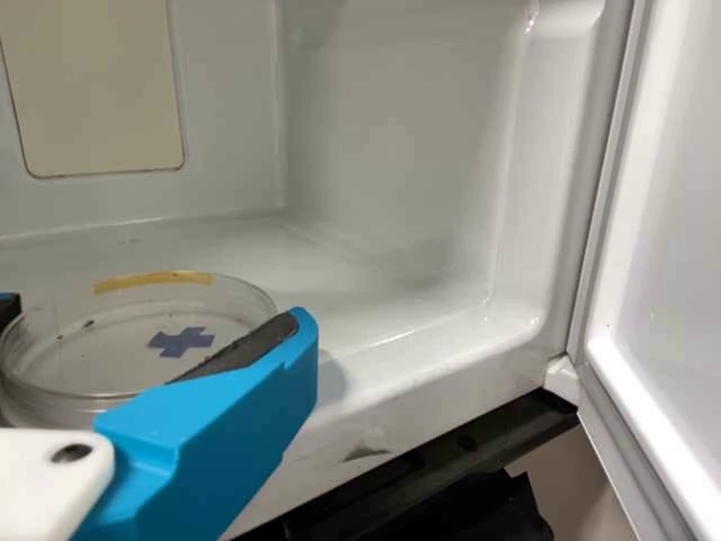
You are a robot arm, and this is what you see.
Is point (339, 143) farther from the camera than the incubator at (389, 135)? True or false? true
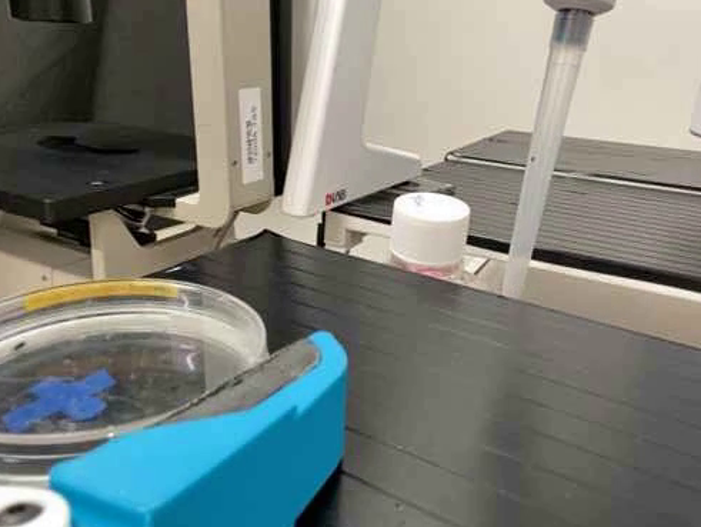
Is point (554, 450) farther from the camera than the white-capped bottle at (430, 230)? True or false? false
